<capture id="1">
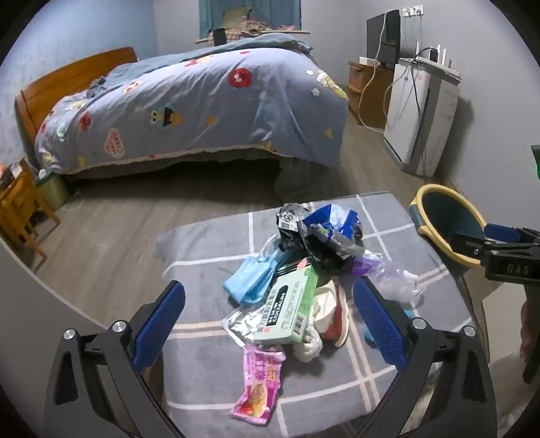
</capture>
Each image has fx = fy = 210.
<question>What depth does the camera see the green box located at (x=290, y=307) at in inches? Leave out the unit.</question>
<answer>9.2</answer>
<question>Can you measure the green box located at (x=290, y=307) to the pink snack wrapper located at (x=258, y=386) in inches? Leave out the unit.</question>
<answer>4.5</answer>
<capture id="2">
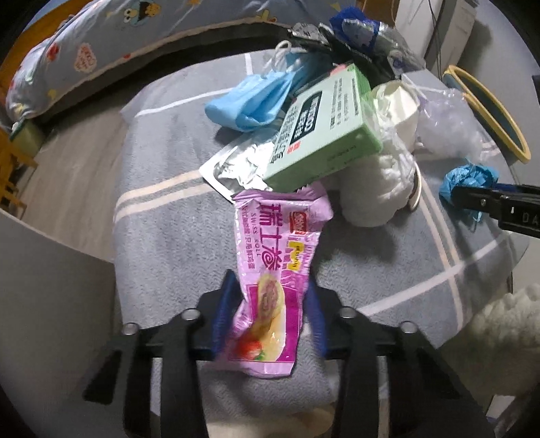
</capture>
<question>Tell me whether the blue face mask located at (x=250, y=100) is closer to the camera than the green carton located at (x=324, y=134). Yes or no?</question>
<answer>No</answer>
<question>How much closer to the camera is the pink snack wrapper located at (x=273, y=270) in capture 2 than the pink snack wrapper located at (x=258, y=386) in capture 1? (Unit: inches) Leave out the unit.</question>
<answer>3.4</answer>
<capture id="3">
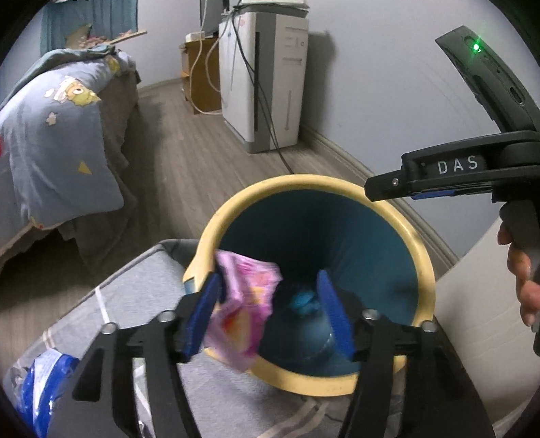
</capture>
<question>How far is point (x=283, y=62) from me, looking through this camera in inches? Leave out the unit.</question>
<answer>23.0</answer>
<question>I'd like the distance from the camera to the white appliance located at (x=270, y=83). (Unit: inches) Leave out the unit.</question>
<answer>24.8</answer>
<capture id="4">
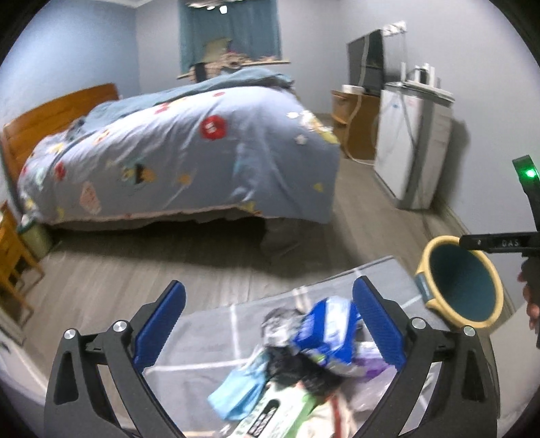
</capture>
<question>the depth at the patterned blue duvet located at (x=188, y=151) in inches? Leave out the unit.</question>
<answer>22.1</answer>
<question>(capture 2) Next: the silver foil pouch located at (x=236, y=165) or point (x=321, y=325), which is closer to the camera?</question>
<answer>point (x=321, y=325)</answer>
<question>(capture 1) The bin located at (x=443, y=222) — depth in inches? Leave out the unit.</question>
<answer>18.7</answer>
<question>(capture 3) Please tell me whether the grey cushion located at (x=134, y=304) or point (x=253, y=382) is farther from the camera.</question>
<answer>grey cushion located at (x=134, y=304)</answer>
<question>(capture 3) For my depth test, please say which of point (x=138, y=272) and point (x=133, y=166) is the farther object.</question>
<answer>point (x=133, y=166)</answer>
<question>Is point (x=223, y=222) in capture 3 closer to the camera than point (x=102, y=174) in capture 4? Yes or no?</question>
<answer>Yes</answer>
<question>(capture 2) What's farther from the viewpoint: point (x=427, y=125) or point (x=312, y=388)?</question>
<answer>point (x=427, y=125)</answer>
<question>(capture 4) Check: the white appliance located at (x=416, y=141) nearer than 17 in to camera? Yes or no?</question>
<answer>No</answer>
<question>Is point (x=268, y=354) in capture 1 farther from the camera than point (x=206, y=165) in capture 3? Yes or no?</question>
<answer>No</answer>
